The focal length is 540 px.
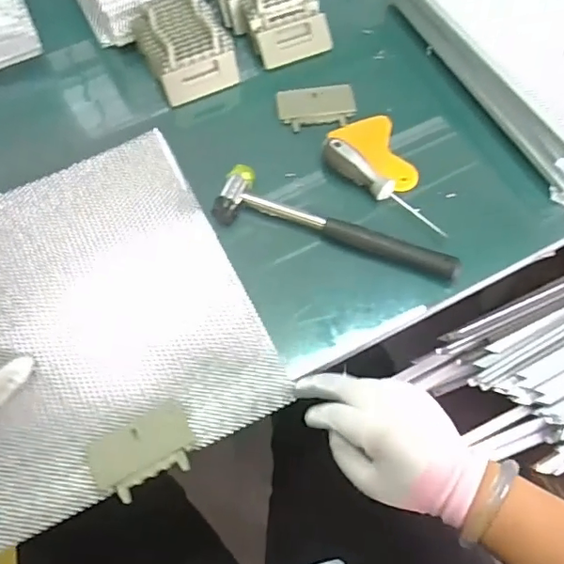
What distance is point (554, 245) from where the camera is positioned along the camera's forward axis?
21.41 inches

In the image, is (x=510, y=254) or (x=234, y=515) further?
(x=234, y=515)

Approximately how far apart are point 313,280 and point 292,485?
0.274m

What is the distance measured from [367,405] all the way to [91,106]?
1.076m

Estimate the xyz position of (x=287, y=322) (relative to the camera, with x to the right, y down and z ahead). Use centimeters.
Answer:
(0.5, 3.8, 50.0)

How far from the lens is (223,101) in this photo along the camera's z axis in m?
0.650

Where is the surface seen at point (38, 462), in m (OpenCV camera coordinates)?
(-0.203, 0.150, 0.450)

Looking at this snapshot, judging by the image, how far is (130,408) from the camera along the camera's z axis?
46.5cm

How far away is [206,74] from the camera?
60.2 cm

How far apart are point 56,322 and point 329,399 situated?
265 millimetres

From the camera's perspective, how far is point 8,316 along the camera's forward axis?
507 millimetres

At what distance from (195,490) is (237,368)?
0.697 meters

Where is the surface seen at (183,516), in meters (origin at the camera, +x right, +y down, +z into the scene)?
(-0.134, 0.321, 0.740)

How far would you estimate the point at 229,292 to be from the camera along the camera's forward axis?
50.8 cm

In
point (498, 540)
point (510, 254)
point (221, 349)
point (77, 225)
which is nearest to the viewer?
point (498, 540)

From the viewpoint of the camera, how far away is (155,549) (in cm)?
69.1

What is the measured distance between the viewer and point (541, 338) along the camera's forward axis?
635mm

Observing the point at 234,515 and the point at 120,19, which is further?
the point at 234,515

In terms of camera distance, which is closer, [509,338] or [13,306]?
[13,306]

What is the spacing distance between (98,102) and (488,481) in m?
1.173

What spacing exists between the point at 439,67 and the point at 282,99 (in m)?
0.200

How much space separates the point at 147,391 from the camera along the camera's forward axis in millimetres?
474

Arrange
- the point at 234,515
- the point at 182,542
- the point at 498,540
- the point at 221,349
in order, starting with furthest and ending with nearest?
the point at 234,515
the point at 182,542
the point at 221,349
the point at 498,540
